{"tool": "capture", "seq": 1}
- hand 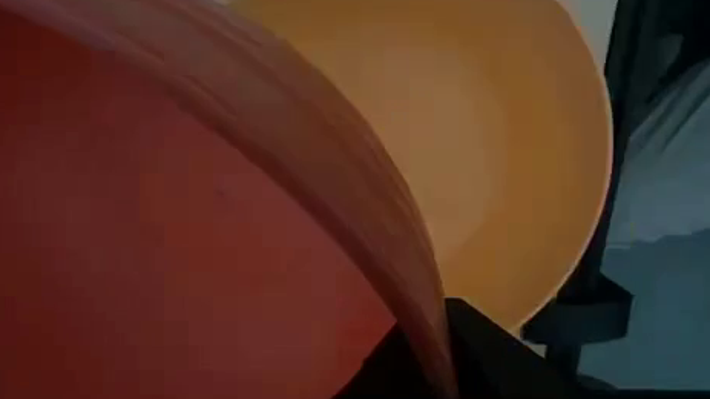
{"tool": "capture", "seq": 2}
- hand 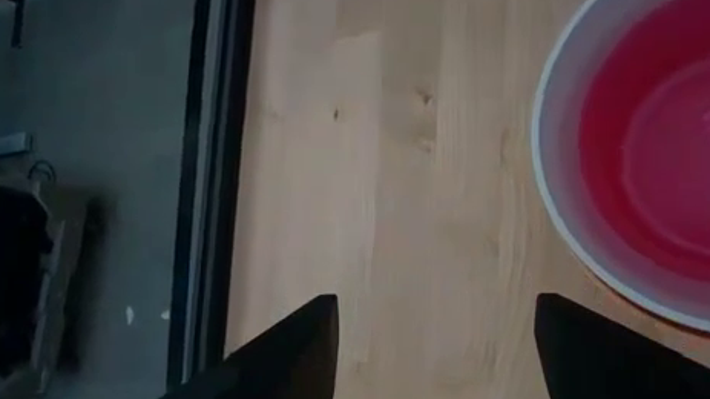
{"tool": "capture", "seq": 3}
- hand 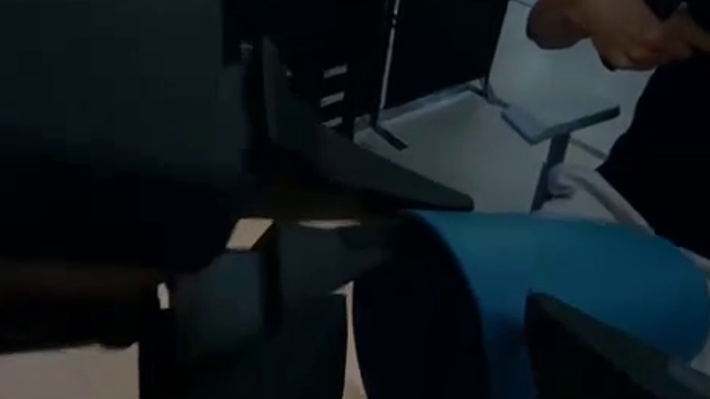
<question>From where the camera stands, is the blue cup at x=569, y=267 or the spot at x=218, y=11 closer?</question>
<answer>the spot at x=218, y=11</answer>
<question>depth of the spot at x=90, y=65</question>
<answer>56 millimetres</answer>
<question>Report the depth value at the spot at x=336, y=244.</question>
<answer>126 millimetres</answer>
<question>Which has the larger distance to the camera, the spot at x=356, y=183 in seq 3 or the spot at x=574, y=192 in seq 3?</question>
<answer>the spot at x=574, y=192 in seq 3</answer>
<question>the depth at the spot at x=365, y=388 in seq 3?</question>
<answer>162 millimetres</answer>
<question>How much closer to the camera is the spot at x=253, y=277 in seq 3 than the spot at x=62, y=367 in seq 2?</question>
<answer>1749 millimetres</answer>
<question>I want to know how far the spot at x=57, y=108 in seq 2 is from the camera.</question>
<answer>2201 millimetres</answer>
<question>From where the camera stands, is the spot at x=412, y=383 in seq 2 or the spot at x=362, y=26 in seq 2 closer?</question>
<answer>the spot at x=412, y=383 in seq 2</answer>
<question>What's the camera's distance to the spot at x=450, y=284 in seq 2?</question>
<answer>303 millimetres</answer>
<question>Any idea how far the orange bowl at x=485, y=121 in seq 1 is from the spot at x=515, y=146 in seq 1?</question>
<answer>18 millimetres</answer>
